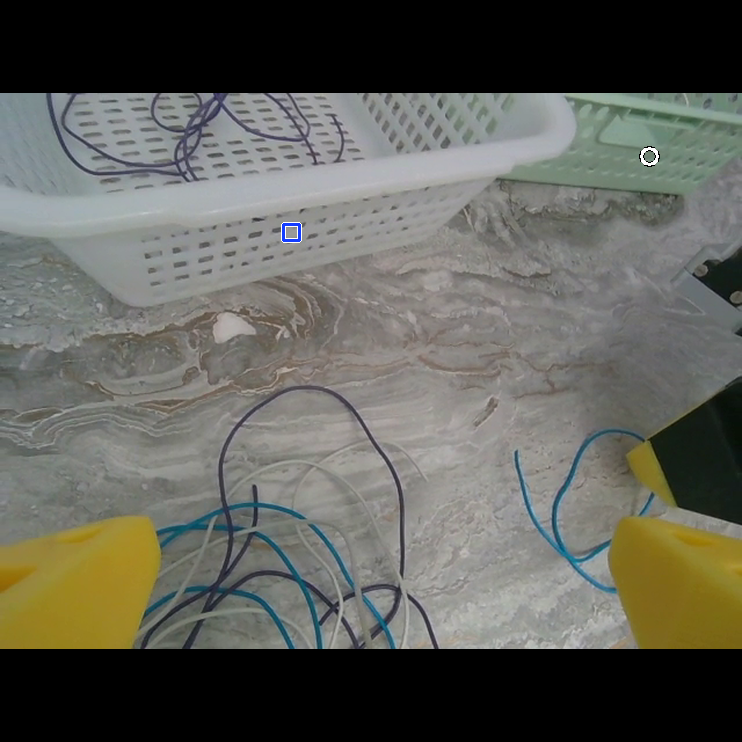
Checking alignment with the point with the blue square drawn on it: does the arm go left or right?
left
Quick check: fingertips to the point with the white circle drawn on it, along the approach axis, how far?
around 13.2 inches
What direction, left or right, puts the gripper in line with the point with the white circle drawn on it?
right
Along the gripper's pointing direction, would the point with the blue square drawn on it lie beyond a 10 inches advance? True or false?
false
